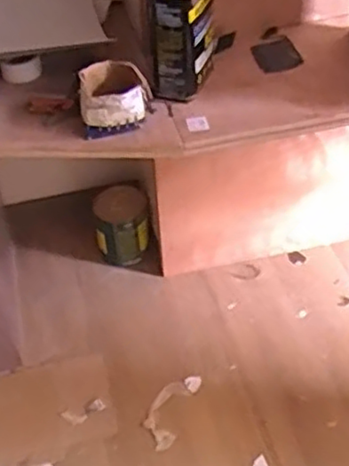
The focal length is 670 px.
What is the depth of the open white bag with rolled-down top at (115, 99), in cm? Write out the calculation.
Edge pixels: (112, 60), (112, 135)
Physical size ~ 15.4 cm
Size in pixels = 135 - 60 = 75 px
Depth = focal length * physical size / size in pixels = 670 * 15.4 / 75 = 137.6 cm
